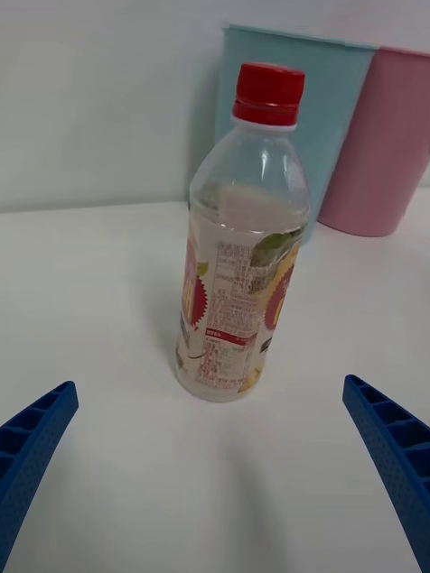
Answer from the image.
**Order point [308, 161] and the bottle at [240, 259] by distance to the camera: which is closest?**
the bottle at [240, 259]

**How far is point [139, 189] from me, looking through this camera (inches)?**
19.3 in

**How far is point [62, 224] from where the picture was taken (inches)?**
16.8 in

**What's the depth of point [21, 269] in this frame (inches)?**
13.8 in

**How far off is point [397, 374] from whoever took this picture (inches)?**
11.4 in

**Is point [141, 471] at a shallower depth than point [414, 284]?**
yes

